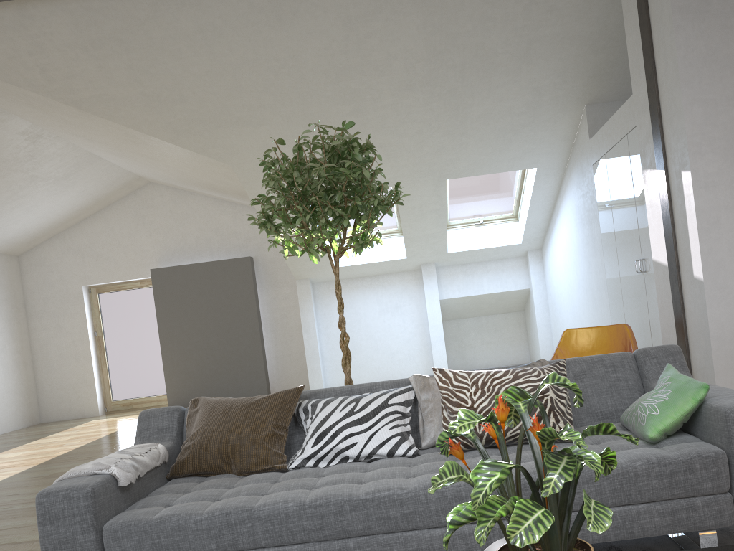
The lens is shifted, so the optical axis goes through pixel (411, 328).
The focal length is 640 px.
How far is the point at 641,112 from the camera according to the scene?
14.8ft

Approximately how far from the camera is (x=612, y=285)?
6199 millimetres

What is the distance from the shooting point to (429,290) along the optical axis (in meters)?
9.30

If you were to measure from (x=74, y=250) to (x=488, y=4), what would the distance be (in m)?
8.24

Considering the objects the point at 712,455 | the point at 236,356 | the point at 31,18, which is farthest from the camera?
the point at 236,356

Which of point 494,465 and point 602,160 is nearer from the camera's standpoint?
point 494,465

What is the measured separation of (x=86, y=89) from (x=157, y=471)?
4228mm

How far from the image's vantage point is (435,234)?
8.52 meters

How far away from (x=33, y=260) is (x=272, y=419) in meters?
9.67

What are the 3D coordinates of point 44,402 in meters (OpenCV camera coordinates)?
(-6.03, 1.21, 10.48)

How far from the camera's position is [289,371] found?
10384mm

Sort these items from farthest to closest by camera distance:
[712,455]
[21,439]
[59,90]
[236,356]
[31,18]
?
1. [236,356]
2. [21,439]
3. [59,90]
4. [31,18]
5. [712,455]

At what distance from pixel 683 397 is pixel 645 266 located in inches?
126

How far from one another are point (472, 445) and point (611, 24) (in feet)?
14.6

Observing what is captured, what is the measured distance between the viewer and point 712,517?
6.85ft

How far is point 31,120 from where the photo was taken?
699 cm

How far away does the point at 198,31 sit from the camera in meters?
5.01

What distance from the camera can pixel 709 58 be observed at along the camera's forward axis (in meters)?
3.83

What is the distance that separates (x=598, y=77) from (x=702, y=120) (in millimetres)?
2428

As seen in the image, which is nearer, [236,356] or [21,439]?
[21,439]

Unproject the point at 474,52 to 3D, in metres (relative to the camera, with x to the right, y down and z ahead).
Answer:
(0.56, -2.40, 5.54)

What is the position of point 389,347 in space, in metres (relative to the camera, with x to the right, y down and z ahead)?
(-0.32, 0.29, 9.49)

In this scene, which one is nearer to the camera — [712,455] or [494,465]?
[494,465]
